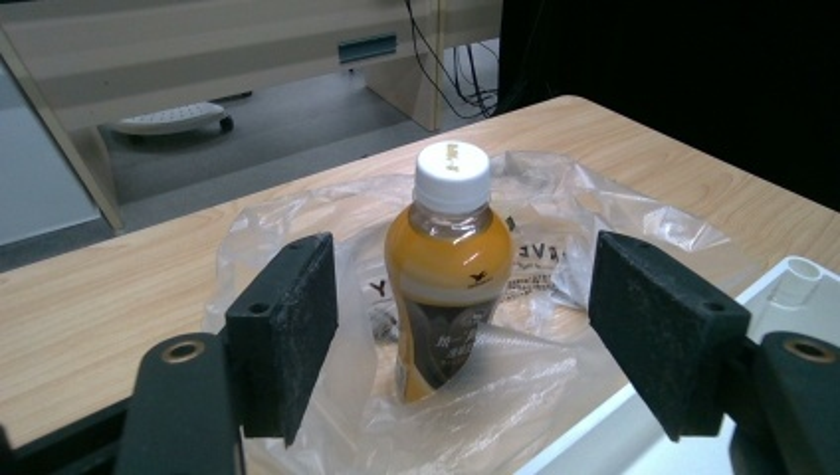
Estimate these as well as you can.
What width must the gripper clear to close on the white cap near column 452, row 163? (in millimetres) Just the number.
27

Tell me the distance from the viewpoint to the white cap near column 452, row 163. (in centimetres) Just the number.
16.7

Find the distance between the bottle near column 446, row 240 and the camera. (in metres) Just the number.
0.175

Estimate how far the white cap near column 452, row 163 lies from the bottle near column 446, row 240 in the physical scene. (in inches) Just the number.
1.2

